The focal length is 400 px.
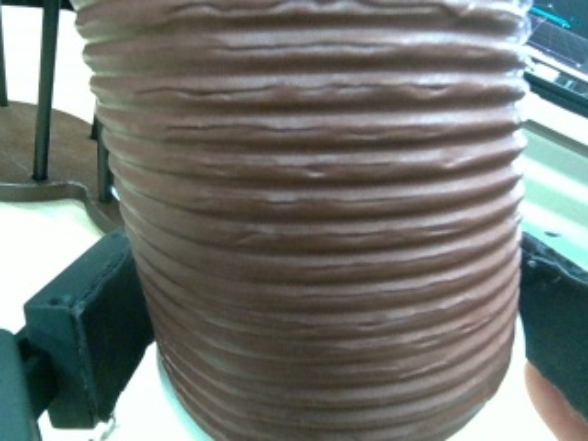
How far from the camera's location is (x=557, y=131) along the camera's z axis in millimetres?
1327

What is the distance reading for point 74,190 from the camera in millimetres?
230

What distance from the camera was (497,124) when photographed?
0.05 meters

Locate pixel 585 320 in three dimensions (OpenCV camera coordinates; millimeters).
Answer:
(50, 17, 68)

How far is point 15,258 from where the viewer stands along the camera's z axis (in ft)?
0.61

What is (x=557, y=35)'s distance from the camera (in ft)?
4.99

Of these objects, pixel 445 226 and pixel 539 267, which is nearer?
pixel 445 226

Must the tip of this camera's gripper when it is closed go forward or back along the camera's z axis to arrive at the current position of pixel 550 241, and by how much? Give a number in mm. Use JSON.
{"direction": "back", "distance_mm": 32}

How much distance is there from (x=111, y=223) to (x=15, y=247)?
44 mm

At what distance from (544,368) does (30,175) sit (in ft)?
0.81

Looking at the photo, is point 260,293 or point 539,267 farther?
point 539,267

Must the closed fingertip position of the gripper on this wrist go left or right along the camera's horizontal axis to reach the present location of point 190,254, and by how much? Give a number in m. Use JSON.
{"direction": "left", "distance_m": 0.023}

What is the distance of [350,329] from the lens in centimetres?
4.9

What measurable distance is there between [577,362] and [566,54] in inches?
74.70

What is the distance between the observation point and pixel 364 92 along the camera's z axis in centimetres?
4.2

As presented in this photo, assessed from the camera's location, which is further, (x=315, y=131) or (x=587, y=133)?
(x=587, y=133)

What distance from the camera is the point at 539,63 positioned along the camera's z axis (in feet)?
5.16

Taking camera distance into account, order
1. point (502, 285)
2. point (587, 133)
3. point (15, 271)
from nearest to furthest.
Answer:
point (502, 285) < point (15, 271) < point (587, 133)

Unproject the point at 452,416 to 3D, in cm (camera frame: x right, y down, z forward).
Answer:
(2.4, 3.0, 6.1)

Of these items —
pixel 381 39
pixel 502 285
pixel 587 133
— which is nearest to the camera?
pixel 381 39

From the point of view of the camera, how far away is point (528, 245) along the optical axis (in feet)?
0.27

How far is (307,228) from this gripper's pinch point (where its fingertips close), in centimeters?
6.8

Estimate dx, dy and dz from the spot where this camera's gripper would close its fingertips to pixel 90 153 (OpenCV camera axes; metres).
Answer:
(-0.141, -0.050, 0.146)

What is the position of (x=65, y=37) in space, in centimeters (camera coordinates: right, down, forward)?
(-26.0, -20.8, 45.1)
